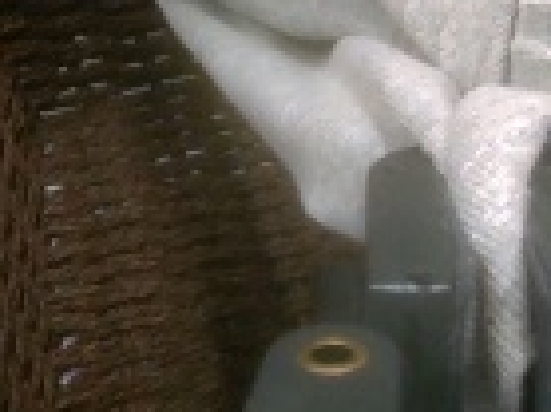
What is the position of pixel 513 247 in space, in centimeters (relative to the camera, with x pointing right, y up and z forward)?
(2.5, -0.4, 8.9)

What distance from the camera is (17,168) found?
0.979 ft

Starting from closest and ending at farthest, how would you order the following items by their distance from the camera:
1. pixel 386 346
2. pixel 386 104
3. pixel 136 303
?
pixel 386 346
pixel 386 104
pixel 136 303

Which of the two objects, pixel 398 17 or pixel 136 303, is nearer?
pixel 398 17

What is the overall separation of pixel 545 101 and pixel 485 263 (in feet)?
0.088

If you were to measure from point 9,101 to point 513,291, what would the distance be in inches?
10.21

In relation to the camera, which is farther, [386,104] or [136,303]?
[136,303]

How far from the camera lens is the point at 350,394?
0.221 feet

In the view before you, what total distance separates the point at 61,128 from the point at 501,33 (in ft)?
0.850

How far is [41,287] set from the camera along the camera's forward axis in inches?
11.29

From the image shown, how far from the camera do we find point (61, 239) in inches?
12.29

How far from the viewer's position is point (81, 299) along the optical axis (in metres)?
0.293

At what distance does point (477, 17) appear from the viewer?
11.7cm

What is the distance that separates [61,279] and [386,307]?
0.235 m

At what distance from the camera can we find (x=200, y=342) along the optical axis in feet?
0.910

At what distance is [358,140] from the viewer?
5.01 inches

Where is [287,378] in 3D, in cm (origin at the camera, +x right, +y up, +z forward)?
(0.1, -1.4, 7.0)

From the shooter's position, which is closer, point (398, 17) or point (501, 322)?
point (501, 322)

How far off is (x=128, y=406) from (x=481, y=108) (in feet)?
0.623

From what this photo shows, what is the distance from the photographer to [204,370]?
271mm

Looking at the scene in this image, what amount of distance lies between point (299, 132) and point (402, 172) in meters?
0.039

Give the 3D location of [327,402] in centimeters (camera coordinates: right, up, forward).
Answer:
(0.4, -1.5, 6.6)

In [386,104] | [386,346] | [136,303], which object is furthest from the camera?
[136,303]
